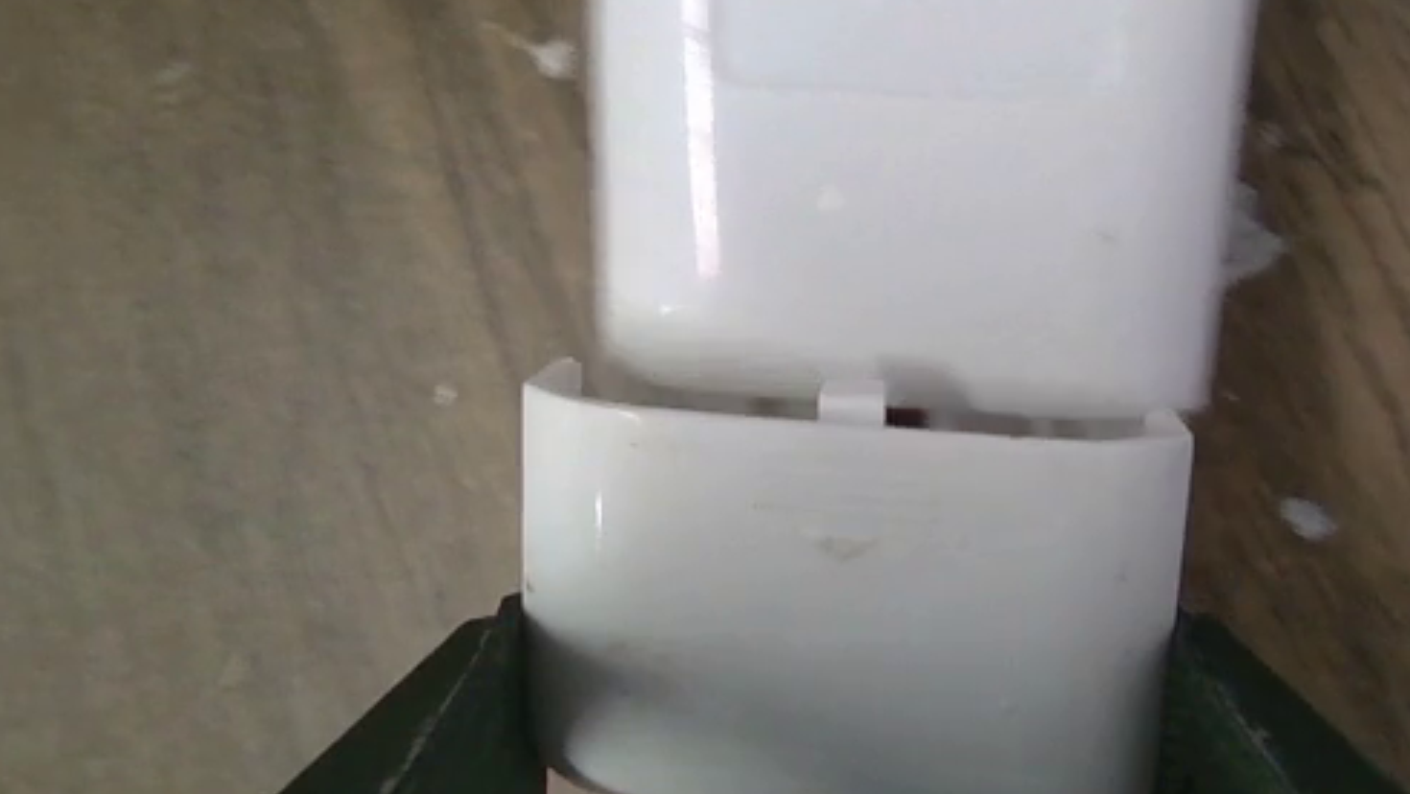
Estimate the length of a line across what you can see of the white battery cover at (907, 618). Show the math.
True span ≈ 5.2 cm
Edge pixels: (526, 579), (1167, 645)
Span in the image = √((1167 − 526)² + (645 − 579)²) = 644 px
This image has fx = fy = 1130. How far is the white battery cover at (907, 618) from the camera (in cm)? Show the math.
Distance = focal length × true span ÷ span in the image = 1130 × 5.2 ÷ 644 = 9.1 cm
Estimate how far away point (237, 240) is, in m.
0.141
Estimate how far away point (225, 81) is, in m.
0.144
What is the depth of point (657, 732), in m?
0.090
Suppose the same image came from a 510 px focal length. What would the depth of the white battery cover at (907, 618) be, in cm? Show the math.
Distance = focal length × true span ÷ span in the image = 510 × 5.2 ÷ 644 = 4.1 cm
